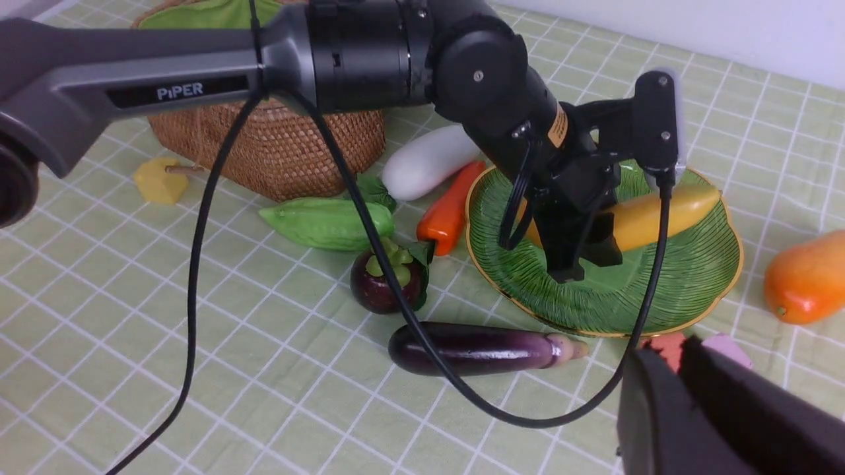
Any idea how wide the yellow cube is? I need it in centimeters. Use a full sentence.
Edge to edge, the yellow cube spans 4.7 cm.
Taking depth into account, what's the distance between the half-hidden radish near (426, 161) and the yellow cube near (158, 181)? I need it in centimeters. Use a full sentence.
A straight line from the half-hidden radish to the yellow cube would be 27.6 cm long.
